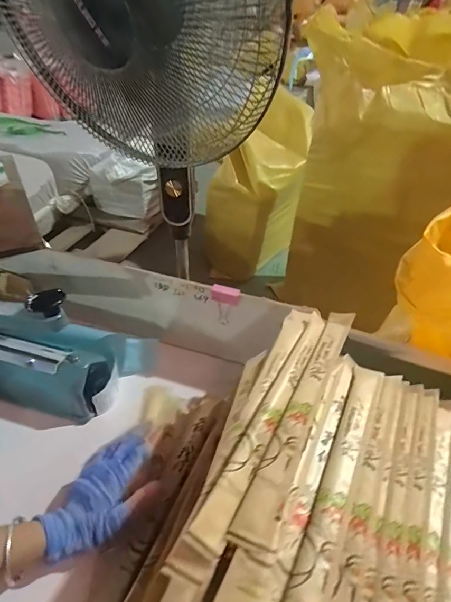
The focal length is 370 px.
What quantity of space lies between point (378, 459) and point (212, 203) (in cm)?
128.1

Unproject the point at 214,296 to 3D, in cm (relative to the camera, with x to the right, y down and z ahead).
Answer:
(-1.7, -0.7, 54.6)

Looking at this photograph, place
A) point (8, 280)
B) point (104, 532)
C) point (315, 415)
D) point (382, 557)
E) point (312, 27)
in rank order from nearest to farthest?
point (382, 557), point (315, 415), point (104, 532), point (8, 280), point (312, 27)

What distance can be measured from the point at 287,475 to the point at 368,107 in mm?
939

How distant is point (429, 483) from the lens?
0.31 metres

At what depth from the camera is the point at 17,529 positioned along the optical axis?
36.9cm

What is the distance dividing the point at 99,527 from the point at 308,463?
0.23 metres

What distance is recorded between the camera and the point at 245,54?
0.43 m

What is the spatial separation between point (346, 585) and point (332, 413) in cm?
13.5

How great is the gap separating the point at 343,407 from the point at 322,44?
3.298 feet

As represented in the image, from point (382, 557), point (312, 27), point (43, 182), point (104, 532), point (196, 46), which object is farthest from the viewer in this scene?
point (43, 182)

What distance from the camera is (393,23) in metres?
1.01

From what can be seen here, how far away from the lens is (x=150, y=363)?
22.97 inches

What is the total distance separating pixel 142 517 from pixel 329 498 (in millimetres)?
235

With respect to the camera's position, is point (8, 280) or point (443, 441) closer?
point (443, 441)

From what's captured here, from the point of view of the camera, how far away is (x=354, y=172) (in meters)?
1.05

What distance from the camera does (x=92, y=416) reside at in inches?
20.39

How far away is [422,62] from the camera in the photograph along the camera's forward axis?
95.4cm

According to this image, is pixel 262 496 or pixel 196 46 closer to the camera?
pixel 262 496

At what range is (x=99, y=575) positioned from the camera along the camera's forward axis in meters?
0.39

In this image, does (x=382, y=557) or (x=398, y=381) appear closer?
(x=382, y=557)

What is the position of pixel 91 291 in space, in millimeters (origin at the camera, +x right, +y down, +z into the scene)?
(-225, -16, 613)

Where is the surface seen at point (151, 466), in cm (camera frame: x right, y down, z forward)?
(-9.5, 21.1, 46.8)
